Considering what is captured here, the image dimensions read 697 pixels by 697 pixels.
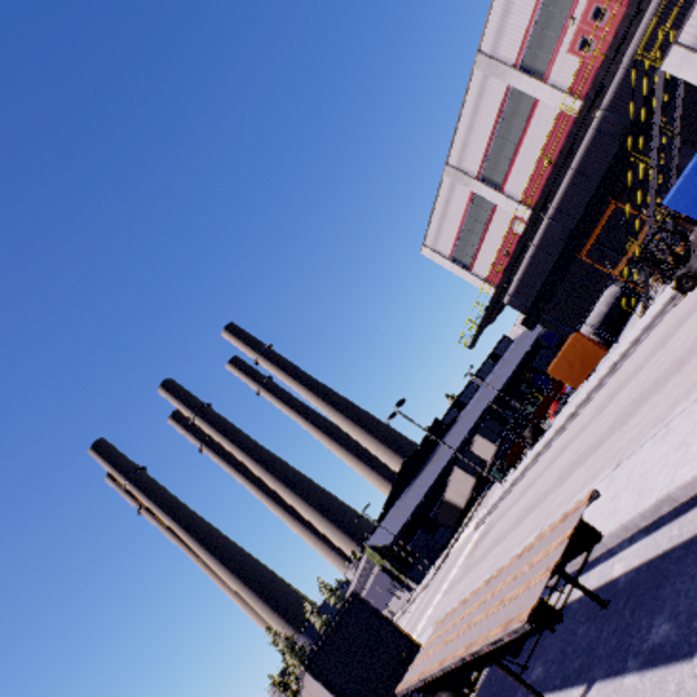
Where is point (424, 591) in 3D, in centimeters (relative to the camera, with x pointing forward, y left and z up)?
(6285, -798, -2449)

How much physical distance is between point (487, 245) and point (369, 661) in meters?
31.5

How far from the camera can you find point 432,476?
253 feet

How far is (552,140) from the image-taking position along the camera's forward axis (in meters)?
34.9

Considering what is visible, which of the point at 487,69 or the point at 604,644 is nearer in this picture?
the point at 604,644

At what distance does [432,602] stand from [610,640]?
122ft

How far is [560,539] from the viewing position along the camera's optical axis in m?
8.41

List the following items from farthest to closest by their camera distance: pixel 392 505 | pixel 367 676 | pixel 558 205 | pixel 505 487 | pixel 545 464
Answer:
pixel 392 505 > pixel 505 487 > pixel 558 205 > pixel 545 464 > pixel 367 676

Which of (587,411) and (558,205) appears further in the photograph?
(558,205)

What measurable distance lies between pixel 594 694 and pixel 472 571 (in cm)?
2412

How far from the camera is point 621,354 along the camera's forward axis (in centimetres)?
2725

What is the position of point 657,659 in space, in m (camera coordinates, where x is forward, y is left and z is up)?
(7.70, -3.87, -3.85)

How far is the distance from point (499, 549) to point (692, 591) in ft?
67.0

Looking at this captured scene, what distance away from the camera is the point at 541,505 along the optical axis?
2368cm

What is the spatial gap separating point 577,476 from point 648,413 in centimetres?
482

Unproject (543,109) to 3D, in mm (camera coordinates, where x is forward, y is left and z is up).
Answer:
(34053, -11149, 13568)

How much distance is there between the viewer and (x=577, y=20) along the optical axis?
29.8m

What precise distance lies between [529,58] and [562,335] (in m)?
19.8

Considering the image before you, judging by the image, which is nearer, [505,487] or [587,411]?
[587,411]

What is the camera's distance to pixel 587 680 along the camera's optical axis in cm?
941

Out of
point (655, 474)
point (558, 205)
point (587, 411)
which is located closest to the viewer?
point (655, 474)

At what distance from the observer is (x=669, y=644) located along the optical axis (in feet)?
25.1

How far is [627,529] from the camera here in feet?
35.8
